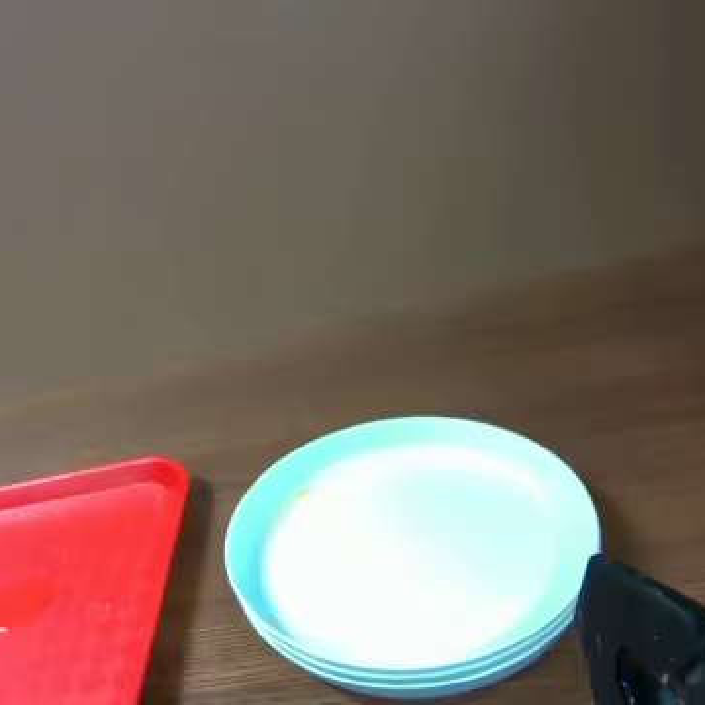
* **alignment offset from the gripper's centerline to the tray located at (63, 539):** left: 0.14 metres, down: 0.22 metres
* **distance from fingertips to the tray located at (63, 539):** 0.37 metres
